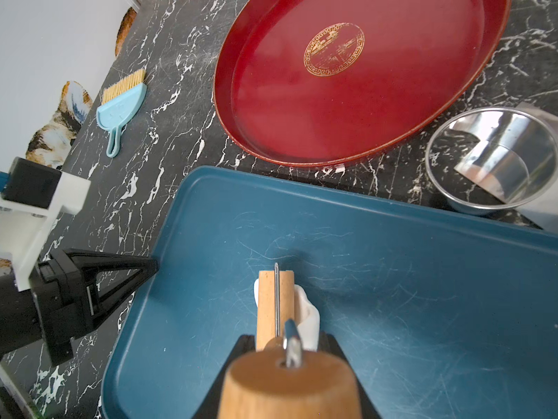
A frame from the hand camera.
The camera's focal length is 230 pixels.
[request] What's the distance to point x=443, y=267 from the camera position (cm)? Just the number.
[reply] 16
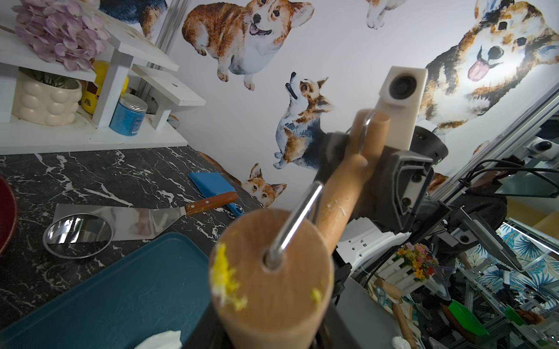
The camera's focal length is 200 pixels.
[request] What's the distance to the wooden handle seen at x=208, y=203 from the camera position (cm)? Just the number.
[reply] 51
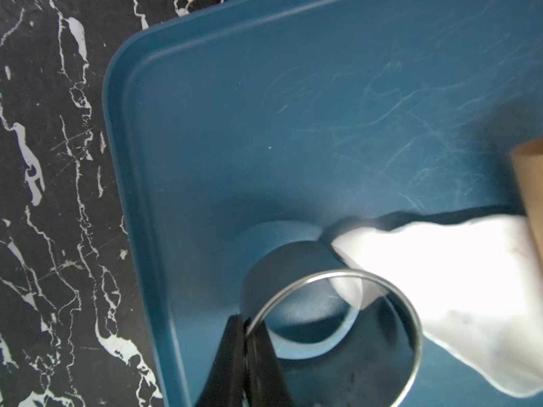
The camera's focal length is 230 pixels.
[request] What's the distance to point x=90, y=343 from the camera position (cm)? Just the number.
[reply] 14
